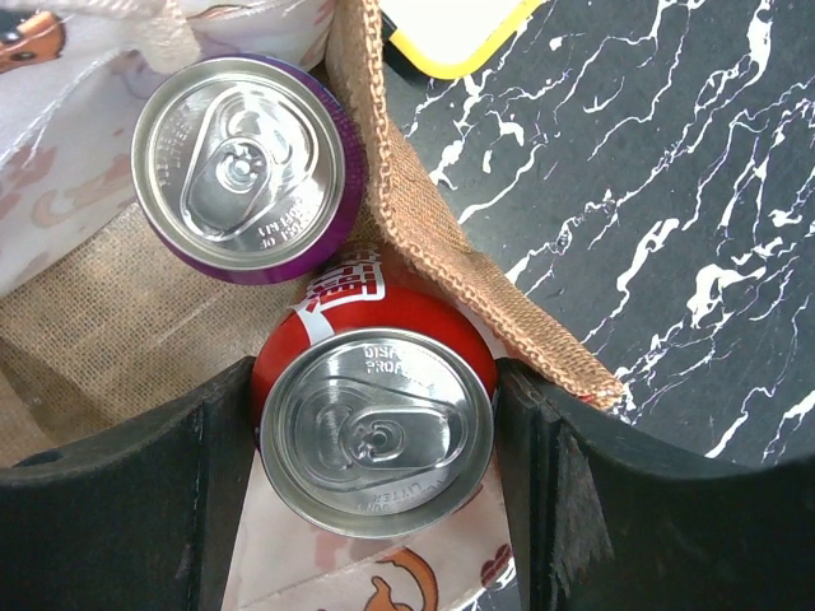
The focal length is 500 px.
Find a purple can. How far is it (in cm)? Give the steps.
Position in the image: (250, 172)
Edge pixels: (196, 63), (301, 274)
Apparent size = √((301 - 196)² + (274 - 63)²) = 236 px
Real size ≈ 5.4 cm
Depth = focal length × real size / apparent size = 500 × 5.4 / 236 = 11.4 cm
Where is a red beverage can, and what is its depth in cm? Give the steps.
Position in the image: (375, 378)
Edge pixels: (288, 505), (459, 311)
Apparent size = √((459 - 288)² + (505 - 311)²) = 259 px
Real size ≈ 6.1 cm
Depth = focal length × real size / apparent size = 500 × 6.1 / 259 = 11.8 cm
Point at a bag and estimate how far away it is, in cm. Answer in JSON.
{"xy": [106, 337], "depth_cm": 23.5}
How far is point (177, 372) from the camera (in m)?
0.246
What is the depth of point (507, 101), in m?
0.254
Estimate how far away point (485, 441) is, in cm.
11.7
